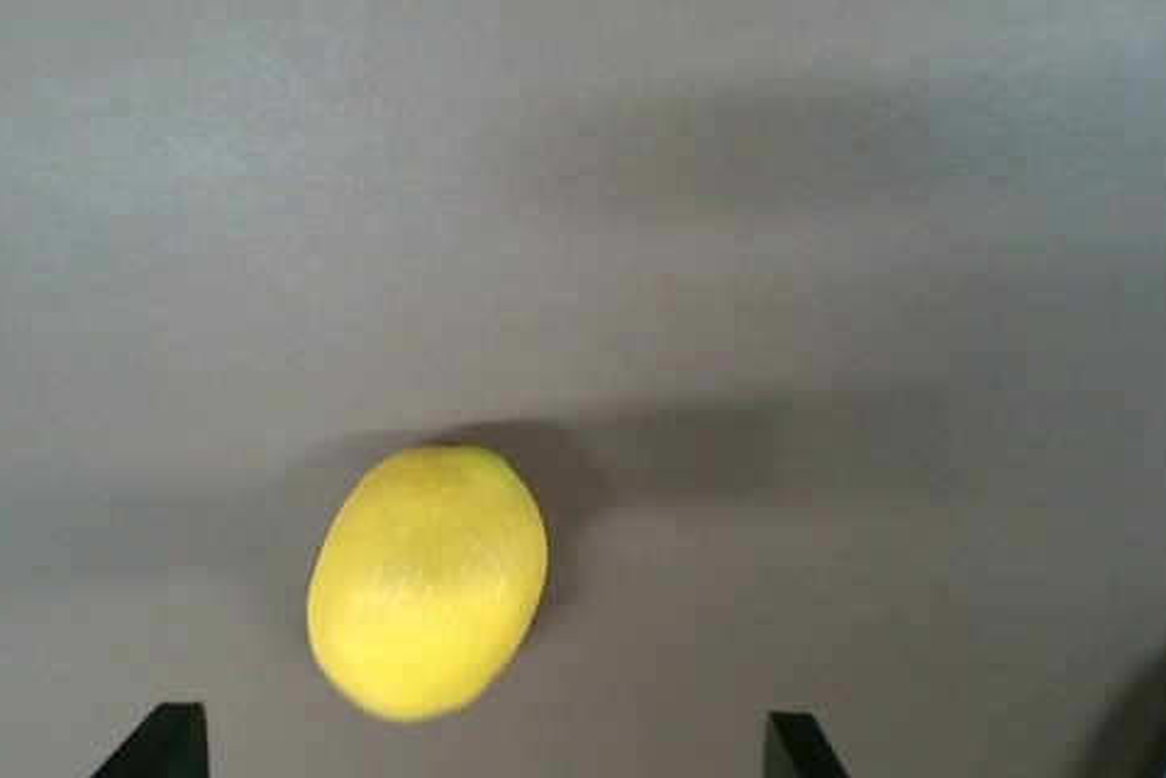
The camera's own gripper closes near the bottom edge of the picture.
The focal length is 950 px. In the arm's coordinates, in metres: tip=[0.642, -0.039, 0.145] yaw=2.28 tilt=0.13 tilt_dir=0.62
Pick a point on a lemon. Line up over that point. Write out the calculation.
Lemon: at (430, 581)
Where the gripper would land: (510, 566)
Offset right in the image ≈ -0.021 m
Offset up in the image ≈ -0.002 m
Image right, in the arm's axes = (cos(yaw), sin(yaw)) = (cos(2.28), sin(2.28)) = (-0.651, 0.759)
Image up, in the arm's axes = (-sin(yaw), cos(yaw)) = (-0.759, -0.651)
Move = offset right × image right + offset up × image up = -0.021 × (-0.651, 0.759) + (-0.002) × (-0.759, -0.651) = (0.015, -0.015) m
New position = tip + move = (0.642, -0.039) + (0.015, -0.015) = (0.657, -0.054) m
Length of the move = √(0.015² + (-0.015)²) = 0.021 m
Lined up before the move (within 0.02 m)? 0.021 ≥ 0.02, so no
